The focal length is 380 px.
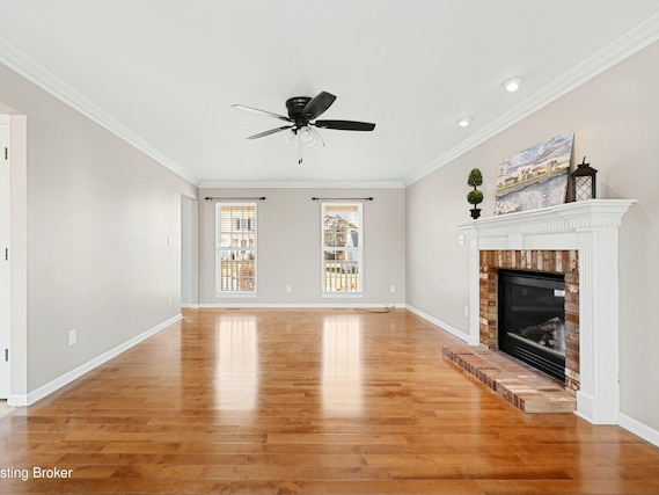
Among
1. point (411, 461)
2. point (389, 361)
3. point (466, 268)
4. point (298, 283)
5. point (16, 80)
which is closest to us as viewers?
point (411, 461)

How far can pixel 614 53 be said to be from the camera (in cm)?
259

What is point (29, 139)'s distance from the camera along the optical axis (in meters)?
2.77

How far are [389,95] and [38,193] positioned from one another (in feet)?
9.81

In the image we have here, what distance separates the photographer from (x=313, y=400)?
2.93 meters

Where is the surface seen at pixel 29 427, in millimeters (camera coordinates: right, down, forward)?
(-1995, 1193, 2422)

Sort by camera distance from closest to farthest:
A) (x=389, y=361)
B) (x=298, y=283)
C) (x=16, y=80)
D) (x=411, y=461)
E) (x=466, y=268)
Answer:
1. (x=411, y=461)
2. (x=16, y=80)
3. (x=389, y=361)
4. (x=466, y=268)
5. (x=298, y=283)

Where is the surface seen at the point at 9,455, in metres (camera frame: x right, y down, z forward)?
(-1.85, 1.20, 2.10)

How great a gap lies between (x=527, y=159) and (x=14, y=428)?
4.51 meters

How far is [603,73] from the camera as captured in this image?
2.72 meters

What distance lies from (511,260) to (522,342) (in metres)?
0.80

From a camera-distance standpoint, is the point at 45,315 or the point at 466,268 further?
the point at 466,268

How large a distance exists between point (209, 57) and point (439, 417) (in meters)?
3.00

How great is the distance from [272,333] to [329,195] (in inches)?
131

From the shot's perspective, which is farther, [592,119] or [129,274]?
[129,274]

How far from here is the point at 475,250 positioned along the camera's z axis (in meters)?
4.36

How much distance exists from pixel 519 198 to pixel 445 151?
1.88m

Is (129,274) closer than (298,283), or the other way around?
(129,274)

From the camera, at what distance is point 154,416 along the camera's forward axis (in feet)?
8.61

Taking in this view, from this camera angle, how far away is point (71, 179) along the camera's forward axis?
3.28 m

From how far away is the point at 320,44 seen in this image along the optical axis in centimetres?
249

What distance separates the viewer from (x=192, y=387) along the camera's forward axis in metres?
3.18

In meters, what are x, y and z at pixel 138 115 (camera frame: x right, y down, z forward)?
(-1.95, -1.35, 3.77)
